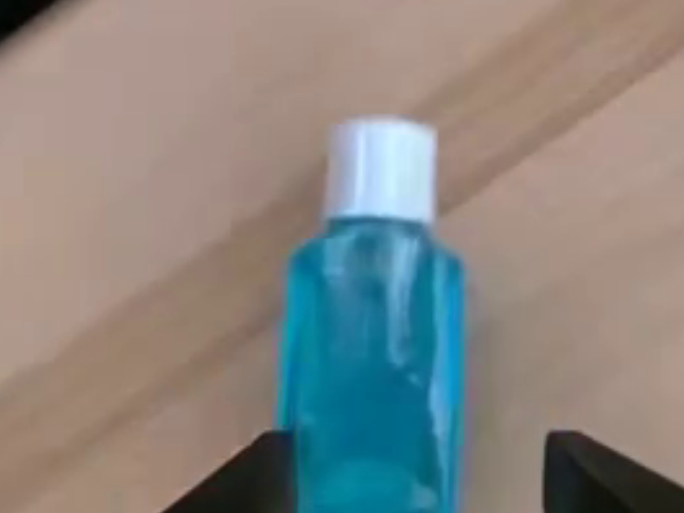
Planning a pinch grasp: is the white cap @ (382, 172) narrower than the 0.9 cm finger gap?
nope

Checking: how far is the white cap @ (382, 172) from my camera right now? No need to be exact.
about 7 in

